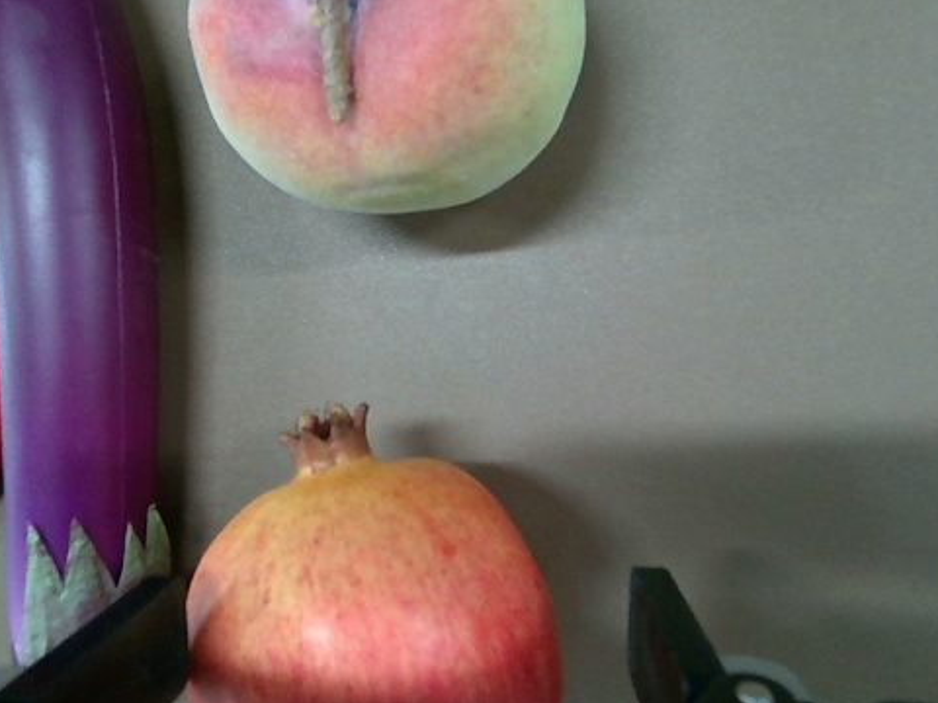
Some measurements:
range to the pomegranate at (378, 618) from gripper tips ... 3 cm
